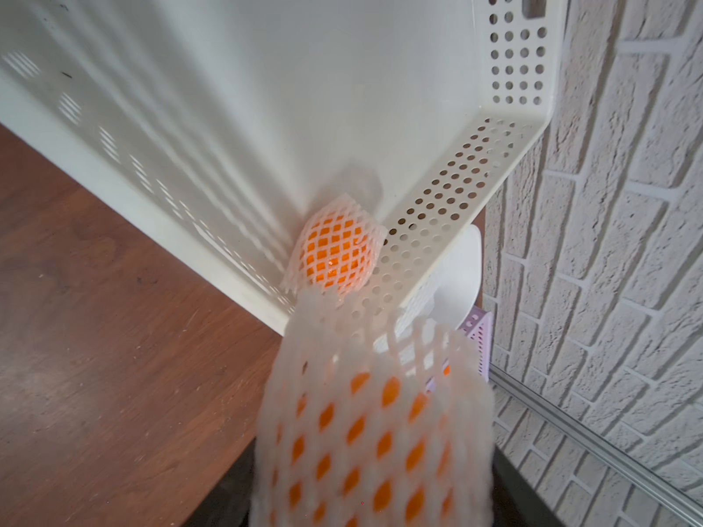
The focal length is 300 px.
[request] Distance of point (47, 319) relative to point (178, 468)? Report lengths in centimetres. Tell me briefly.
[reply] The vector from point (178, 468) to point (47, 319) has a length of 17.8cm.
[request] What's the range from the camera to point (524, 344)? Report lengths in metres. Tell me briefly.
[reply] Point (524, 344) lies at roughly 0.635m from the camera.
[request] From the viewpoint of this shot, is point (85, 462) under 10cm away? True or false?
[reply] False.
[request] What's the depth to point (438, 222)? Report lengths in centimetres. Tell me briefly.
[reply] The range from the camera to point (438, 222) is 28.7cm.
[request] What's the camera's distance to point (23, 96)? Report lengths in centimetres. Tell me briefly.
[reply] The estimated depth of point (23, 96) from the camera is 9.1cm.
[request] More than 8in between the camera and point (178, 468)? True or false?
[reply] True.
